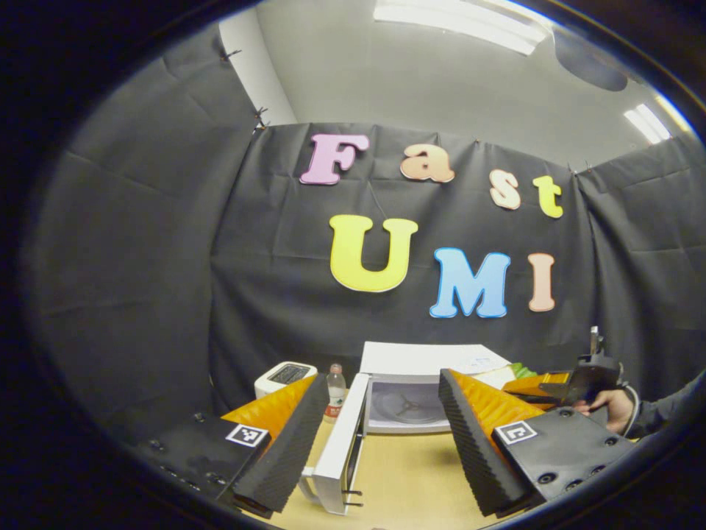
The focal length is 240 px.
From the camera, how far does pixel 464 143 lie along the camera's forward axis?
1.056 meters

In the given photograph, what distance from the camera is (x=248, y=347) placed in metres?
0.850

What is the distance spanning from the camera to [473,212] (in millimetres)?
955

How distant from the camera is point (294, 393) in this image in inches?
4.49

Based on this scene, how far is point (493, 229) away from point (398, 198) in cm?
47.1

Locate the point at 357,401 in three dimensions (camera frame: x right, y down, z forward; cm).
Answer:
(0.0, 28.1, 36.3)

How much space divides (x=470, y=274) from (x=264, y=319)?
2.846ft

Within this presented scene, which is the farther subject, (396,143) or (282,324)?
(396,143)

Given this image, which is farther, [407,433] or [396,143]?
[396,143]

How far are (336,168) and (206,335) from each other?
1.025 m

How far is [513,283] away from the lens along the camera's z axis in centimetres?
87.5

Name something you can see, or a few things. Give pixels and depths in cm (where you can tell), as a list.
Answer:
- water bottle [335, 390]
- white toaster [284, 377]: 58.0 cm
- white microwave [427, 368]: 51.7 cm

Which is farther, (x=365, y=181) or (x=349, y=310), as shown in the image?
(x=365, y=181)

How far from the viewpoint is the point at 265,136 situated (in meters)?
1.044

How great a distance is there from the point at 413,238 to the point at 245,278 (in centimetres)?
71.7

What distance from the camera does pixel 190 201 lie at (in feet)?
2.385

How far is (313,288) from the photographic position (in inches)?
35.29

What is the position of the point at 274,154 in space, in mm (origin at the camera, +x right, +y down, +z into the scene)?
(-413, -624, 1026)
